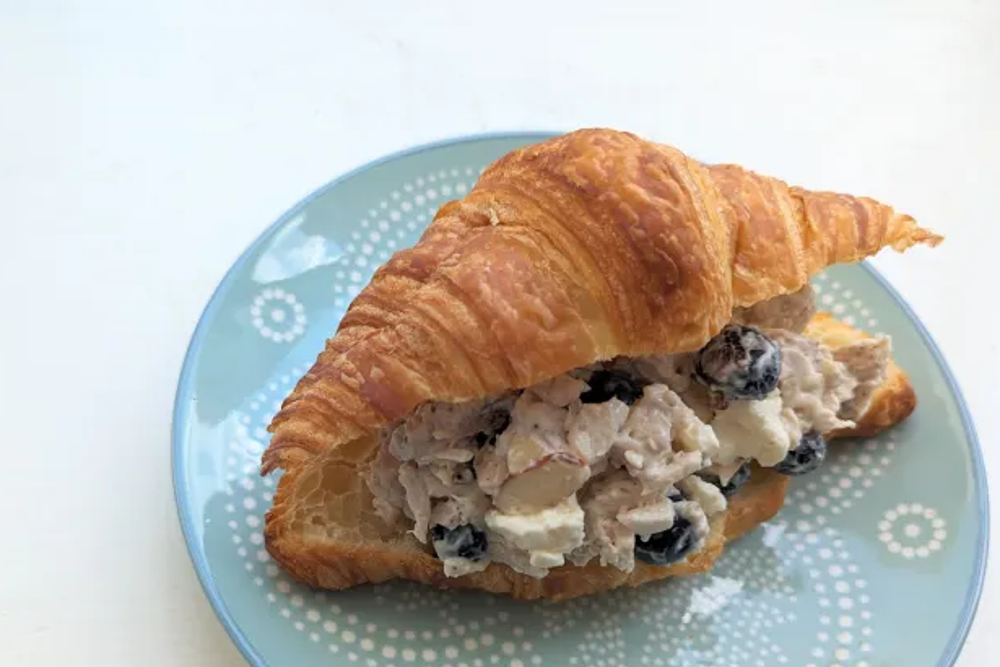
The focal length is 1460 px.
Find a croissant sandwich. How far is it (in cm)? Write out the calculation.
Pixel: (579, 378)
Endpoints: (267, 514), (935, 236)
Size in the image = sqrt((935 - 267)^2 + (514 - 236)^2) = 724 px
Real size ≈ 16.0 cm
Distance = focal length * real size / size in the image = 1460 * 16.0 / 724 = 32.3 cm
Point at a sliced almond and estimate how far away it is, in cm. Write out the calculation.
Pixel: (543, 483)
Endpoints: (495, 505), (586, 464)
Size in the image = sqrt((586 - 495)^2 + (505 - 464)^2) = 100 px
Real size ≈ 2.2 cm
Distance = focal length * real size / size in the image = 1460 * 2.2 / 100 = 32.1 cm
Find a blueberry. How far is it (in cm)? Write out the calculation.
Pixel: (740, 363)
Endpoints: (695, 358), (781, 368)
Size in the image = sqrt((781 - 695)^2 + (368 - 358)^2) = 87 px
Real size ≈ 2.0 cm
Distance = focal length * real size / size in the image = 1460 * 2.0 / 87 = 33.6 cm
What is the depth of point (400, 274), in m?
0.317
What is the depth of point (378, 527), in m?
0.344
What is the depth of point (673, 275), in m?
0.305
